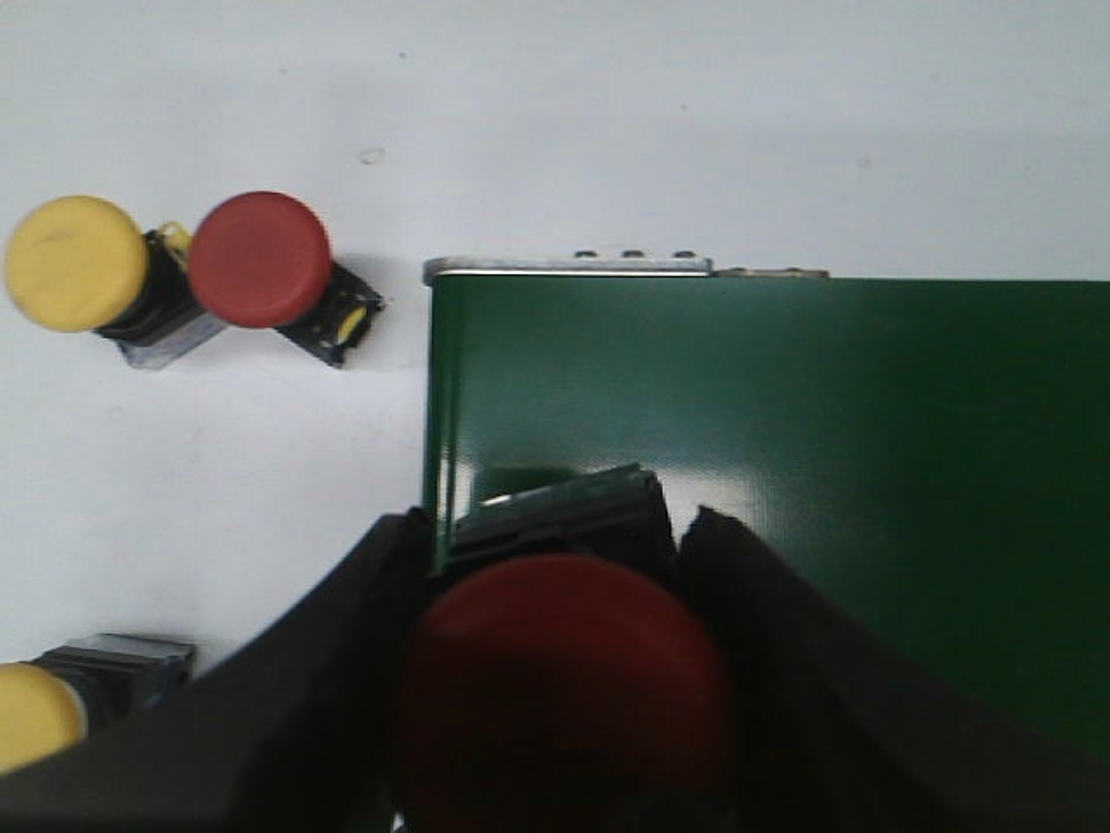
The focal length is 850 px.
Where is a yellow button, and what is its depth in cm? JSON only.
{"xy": [75, 264], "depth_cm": 23.2}
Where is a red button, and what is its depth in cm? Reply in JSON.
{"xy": [564, 696], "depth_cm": 9.2}
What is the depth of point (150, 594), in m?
0.288
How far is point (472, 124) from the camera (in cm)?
31.5
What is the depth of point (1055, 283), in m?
0.237
